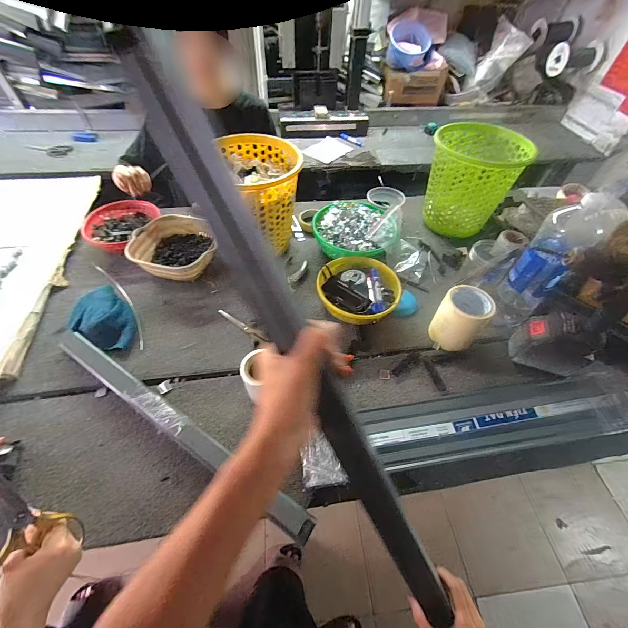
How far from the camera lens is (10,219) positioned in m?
0.985

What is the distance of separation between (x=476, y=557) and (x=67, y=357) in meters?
1.640

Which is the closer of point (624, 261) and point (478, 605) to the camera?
point (624, 261)

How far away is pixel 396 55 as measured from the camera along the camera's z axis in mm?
1428

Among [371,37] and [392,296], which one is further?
[371,37]

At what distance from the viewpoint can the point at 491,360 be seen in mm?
737

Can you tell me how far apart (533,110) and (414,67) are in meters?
0.617

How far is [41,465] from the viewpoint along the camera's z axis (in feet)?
1.712

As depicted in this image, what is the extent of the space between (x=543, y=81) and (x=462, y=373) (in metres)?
1.737

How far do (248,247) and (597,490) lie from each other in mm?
2059

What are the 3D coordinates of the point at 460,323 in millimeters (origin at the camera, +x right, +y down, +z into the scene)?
(294, 20, 606)

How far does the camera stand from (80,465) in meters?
0.526

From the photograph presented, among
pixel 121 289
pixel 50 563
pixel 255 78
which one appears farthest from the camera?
pixel 255 78

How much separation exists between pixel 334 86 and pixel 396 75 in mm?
305

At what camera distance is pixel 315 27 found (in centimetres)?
128.9

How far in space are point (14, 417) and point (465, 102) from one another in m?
2.097

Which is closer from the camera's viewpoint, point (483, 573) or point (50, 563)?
point (50, 563)

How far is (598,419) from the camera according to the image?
577mm

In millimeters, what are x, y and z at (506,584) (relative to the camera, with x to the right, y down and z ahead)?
(783, 1098, 1232)

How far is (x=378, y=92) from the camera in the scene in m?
1.530

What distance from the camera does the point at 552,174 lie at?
61.77 inches

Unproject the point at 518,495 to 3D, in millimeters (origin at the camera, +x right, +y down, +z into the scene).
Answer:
(955, 847, 1414)

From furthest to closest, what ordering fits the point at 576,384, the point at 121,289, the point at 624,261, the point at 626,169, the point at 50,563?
1. the point at 626,169
2. the point at 121,289
3. the point at 576,384
4. the point at 624,261
5. the point at 50,563
